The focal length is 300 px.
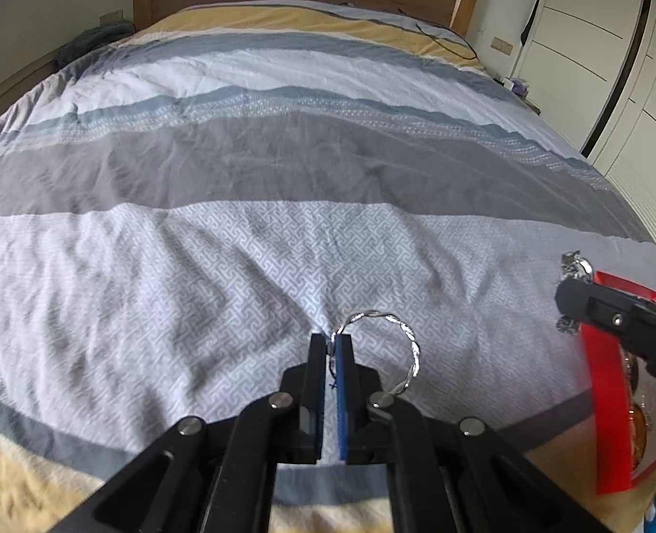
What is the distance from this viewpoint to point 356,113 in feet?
1.141

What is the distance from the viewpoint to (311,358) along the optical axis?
102mm

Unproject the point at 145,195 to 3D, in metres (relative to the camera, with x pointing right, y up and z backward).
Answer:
(-0.157, 0.060, -0.213)

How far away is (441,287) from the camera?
201mm

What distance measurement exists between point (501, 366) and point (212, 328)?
0.188 meters

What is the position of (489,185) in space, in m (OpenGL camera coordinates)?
(0.186, 0.094, -0.293)

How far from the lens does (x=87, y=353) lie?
127mm

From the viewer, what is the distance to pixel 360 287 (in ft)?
0.619

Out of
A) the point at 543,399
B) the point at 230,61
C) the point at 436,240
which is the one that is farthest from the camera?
the point at 230,61

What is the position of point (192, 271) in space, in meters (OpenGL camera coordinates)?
(-0.086, -0.003, -0.174)

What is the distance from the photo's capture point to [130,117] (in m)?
0.307

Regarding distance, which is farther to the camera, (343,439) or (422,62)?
(422,62)

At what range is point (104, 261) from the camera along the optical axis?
0.166 meters

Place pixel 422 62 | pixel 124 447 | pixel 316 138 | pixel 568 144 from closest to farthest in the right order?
1. pixel 124 447
2. pixel 316 138
3. pixel 568 144
4. pixel 422 62

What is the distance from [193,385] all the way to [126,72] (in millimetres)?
744

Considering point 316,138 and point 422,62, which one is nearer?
point 316,138

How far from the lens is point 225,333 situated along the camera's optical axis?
0.154m

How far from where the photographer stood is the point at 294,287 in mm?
181

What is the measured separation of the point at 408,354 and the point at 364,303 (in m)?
0.043

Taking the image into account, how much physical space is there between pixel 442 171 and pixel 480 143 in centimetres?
15.2

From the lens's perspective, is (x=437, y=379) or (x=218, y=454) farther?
(x=437, y=379)

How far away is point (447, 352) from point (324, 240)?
0.371ft

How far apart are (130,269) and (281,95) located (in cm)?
31.3
